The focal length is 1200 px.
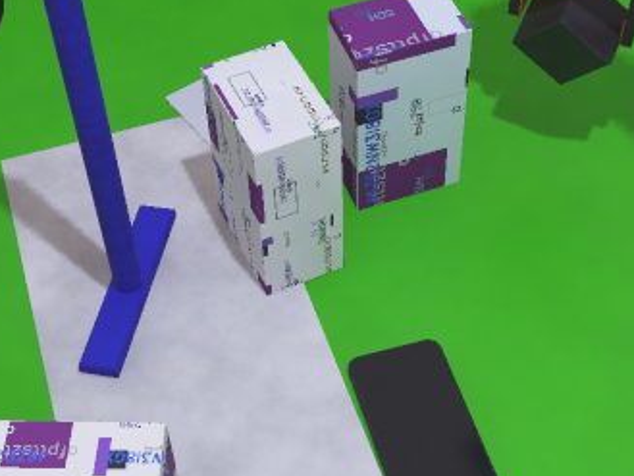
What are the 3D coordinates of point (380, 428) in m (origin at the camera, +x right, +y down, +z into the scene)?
(0.044, 0.132, 0.840)

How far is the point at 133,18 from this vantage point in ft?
3.77

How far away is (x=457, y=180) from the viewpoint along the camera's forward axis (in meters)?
1.00

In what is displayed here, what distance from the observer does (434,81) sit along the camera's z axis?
90.1 cm

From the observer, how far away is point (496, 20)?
44.50 inches

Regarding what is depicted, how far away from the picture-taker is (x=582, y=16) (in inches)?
35.00

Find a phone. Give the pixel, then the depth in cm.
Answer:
[426, 440], 83.4 cm

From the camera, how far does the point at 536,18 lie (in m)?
0.91

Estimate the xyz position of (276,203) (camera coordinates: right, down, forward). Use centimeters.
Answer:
(-2.9, -2.5, 85.3)

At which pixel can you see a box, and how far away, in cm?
[276, 164], 82.4 cm

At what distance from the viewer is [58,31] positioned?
2.361ft

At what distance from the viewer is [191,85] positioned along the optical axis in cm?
107.8
